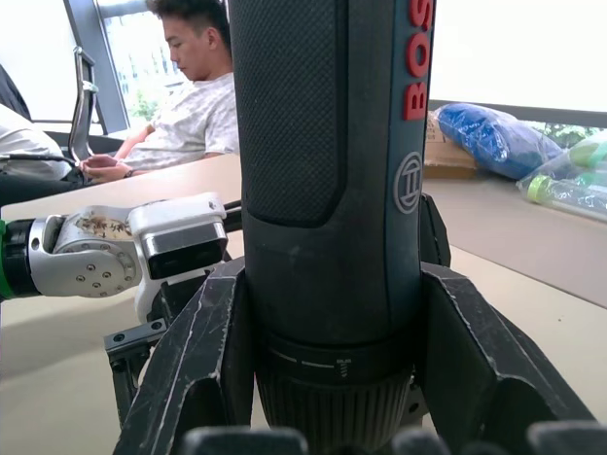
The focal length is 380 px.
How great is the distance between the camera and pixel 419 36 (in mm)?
62

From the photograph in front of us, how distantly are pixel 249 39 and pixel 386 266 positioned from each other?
46 millimetres

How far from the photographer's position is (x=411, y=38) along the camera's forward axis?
0.061 meters

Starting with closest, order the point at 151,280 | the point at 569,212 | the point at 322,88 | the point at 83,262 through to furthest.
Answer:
1. the point at 322,88
2. the point at 151,280
3. the point at 83,262
4. the point at 569,212

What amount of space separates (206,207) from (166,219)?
2.2cm

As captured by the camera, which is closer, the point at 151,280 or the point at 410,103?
the point at 410,103

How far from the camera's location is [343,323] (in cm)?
7.1

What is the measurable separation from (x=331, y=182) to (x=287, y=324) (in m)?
0.030

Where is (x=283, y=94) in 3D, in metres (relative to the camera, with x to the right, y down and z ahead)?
(-0.003, -0.022, 0.063)

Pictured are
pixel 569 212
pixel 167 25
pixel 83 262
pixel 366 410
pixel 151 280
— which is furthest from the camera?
pixel 167 25

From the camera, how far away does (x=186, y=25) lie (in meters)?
1.028

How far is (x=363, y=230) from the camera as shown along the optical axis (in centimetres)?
6.6

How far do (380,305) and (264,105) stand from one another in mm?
42

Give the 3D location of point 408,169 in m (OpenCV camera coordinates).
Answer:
(0.018, -0.010, 0.067)

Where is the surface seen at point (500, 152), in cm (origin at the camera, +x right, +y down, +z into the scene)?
(26.2, -10.1, 50.5)

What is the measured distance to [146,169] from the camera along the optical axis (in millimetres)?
1137

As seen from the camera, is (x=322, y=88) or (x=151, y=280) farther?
(x=151, y=280)

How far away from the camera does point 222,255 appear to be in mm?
217

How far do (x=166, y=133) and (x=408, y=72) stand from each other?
119.2cm

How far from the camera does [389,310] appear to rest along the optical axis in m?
0.073

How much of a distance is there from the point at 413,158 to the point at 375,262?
0.064 feet

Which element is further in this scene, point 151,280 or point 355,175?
point 151,280

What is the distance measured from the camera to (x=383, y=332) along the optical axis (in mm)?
74
